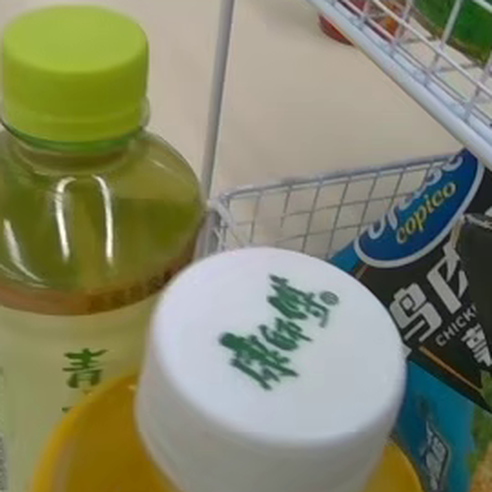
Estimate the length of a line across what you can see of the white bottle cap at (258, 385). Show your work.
True span: about 2.6 cm
Opposite edges: (148, 349), (388, 429)
Span in pixels = sqrt((388 - 148)^2 + (429 - 349)^2) = 253 px
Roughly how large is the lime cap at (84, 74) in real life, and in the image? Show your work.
True span: about 2.8 cm
Opposite edges: (1, 72), (147, 76)
Span in pixels = sqrt((147 - 1)^2 + (76 - 72)^2) = 146 px
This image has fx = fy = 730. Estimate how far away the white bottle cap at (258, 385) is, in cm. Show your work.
Depth = focal length * true span / span in pixels = 730 * 2.6 / 253 = 7.5 cm
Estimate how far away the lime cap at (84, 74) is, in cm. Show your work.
Depth = focal length * true span / span in pixels = 730 * 2.8 / 146 = 14.0 cm
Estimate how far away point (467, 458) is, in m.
0.189
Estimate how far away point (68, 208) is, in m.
0.146
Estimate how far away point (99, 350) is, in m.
0.155
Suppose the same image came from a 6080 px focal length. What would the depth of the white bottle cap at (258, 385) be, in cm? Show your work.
Depth = focal length * true span / span in pixels = 6080 * 2.6 / 253 = 62.5 cm
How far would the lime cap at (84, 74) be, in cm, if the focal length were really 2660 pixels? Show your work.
Depth = focal length * true span / span in pixels = 2660 * 2.8 / 146 = 51.0 cm
